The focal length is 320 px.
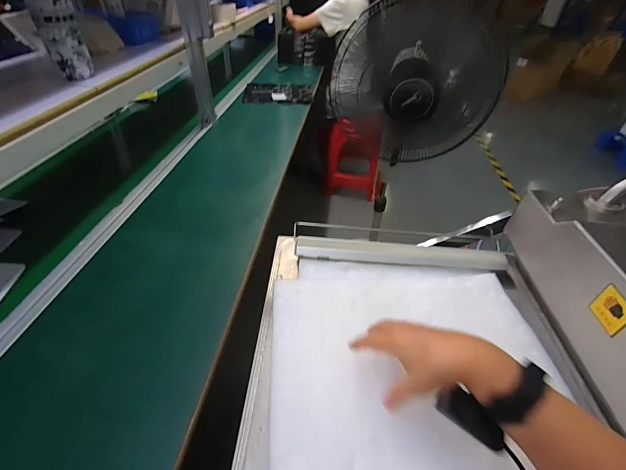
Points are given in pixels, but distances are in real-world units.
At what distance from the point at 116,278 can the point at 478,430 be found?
25.04 inches

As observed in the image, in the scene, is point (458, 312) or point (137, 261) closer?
point (458, 312)

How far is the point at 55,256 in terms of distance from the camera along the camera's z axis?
57.2 cm

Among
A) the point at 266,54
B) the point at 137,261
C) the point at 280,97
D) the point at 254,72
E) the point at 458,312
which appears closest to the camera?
the point at 458,312

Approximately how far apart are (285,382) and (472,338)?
235mm

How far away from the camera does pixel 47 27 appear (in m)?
0.552

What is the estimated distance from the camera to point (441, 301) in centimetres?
54.6

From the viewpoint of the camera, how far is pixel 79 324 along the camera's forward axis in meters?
0.536

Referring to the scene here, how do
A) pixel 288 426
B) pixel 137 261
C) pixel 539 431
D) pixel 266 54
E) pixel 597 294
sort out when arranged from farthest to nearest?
pixel 266 54, pixel 137 261, pixel 597 294, pixel 288 426, pixel 539 431

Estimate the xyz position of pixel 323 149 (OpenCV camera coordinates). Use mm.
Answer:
(59, -506, 1878)

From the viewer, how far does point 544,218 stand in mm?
533

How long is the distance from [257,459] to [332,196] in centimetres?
161.0

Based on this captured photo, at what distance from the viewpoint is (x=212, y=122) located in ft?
3.391

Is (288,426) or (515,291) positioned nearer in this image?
(288,426)

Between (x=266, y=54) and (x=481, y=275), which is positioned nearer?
(x=481, y=275)

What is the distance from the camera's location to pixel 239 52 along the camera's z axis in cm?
203.9

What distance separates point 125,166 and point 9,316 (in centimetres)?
76.4

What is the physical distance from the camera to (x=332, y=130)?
184.1cm

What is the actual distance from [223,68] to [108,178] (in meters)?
1.189

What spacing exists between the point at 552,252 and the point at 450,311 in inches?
7.11

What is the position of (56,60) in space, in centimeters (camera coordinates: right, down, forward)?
(-47.5, -32.4, 58.2)

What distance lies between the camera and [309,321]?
1.622 feet

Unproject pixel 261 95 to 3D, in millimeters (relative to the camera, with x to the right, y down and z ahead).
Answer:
(-198, -537, 1223)
